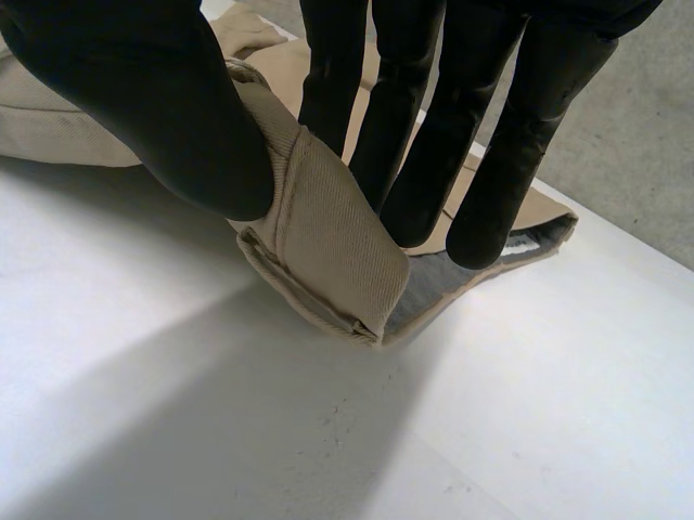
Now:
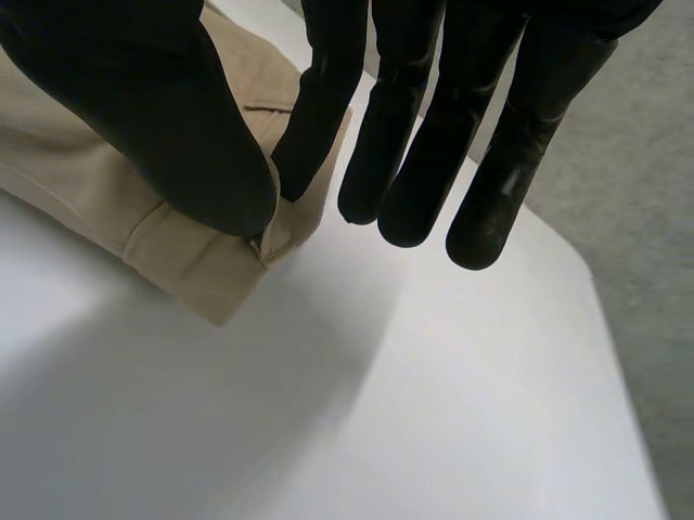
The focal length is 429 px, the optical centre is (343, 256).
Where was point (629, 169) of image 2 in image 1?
out of view
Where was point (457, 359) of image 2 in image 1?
out of view
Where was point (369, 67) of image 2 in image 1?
hidden
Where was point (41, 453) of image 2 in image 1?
out of view
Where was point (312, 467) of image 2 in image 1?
out of view
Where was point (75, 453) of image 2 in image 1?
out of view
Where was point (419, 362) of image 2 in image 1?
out of view
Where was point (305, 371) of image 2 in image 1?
out of view
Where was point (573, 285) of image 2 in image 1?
out of view
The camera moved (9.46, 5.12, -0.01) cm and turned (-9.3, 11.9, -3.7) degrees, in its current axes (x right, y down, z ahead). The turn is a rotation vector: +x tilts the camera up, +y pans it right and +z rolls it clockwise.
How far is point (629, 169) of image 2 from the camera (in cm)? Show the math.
Match in image 1: out of view, so can't triangulate
Depth ≈ 56.9 cm
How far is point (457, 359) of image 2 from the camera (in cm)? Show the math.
Match in image 1: out of view, so can't triangulate
Depth ≈ 25.9 cm
